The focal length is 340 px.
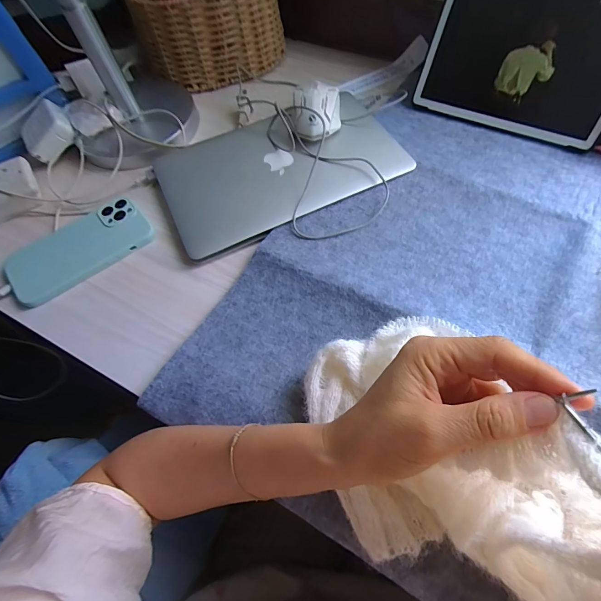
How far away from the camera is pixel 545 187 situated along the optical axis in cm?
41.0

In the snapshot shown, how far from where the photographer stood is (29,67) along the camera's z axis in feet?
1.747

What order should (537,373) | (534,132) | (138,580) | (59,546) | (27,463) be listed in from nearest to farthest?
(537,373)
(59,546)
(138,580)
(27,463)
(534,132)

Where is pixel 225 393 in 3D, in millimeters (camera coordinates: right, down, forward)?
(-68, 88, 317)

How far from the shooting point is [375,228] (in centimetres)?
40.5

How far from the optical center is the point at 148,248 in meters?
0.437

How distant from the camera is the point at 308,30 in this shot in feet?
2.122

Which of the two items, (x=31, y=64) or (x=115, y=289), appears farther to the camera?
(x=31, y=64)

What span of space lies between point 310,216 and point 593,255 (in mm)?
307

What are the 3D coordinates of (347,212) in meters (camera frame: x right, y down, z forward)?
(0.058, -0.103, 0.418)

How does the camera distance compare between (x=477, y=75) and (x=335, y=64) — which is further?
(x=335, y=64)

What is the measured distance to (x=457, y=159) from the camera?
450mm

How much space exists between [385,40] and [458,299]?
56.8cm

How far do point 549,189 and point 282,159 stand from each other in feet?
1.080

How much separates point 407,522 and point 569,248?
32.7 cm

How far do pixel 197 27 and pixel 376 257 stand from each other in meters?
0.438

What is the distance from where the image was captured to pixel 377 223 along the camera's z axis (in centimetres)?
40.8

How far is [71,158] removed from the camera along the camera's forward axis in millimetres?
520

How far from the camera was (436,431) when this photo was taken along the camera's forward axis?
0.477 ft

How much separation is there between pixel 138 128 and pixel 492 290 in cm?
54.2

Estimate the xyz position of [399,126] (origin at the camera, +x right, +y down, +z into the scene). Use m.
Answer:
(0.140, -0.237, 0.489)

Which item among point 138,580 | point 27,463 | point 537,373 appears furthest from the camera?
point 27,463

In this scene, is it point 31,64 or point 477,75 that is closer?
point 477,75
